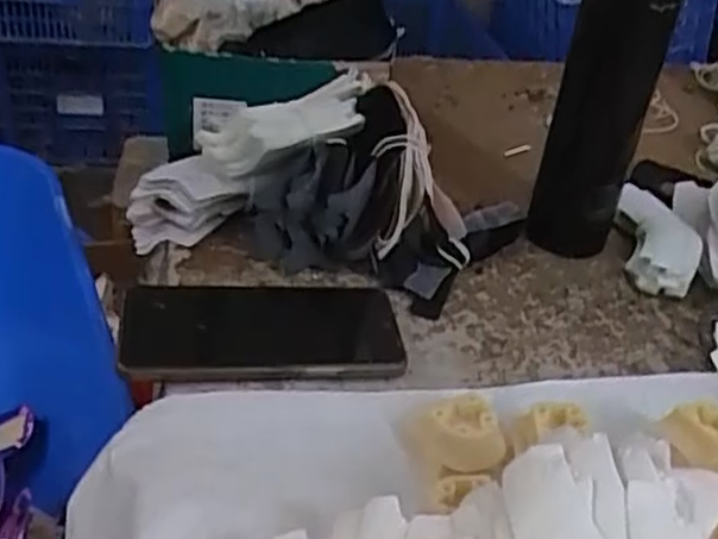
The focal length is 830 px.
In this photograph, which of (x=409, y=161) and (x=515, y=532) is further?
(x=409, y=161)

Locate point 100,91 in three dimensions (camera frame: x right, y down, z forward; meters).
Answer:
(-0.578, -0.400, 1.873)

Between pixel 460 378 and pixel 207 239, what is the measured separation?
0.202m

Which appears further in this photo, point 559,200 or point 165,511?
point 559,200

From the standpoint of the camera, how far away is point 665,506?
0.310 metres

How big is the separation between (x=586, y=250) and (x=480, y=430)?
0.875ft

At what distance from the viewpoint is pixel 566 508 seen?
1.013 feet

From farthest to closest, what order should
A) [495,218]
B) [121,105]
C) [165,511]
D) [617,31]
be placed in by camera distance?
[121,105] > [495,218] > [617,31] > [165,511]

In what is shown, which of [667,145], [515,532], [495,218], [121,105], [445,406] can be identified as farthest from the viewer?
[121,105]

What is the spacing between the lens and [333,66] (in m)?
0.632

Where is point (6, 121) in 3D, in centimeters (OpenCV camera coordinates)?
(-79.2, -33.2, 189.3)

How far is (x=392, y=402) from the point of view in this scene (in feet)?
1.491

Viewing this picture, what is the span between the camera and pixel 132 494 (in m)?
0.407

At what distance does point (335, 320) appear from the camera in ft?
1.709

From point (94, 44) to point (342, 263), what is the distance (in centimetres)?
138.4

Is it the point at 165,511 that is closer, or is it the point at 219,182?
the point at 165,511

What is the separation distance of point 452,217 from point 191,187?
186mm

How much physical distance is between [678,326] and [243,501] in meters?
0.332

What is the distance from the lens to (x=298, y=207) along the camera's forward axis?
545mm

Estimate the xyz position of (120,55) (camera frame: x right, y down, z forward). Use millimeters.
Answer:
(-509, -458, 1784)

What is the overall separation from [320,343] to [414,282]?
0.268ft

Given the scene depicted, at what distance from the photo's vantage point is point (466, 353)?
1.708ft

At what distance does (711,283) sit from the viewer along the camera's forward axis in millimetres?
606
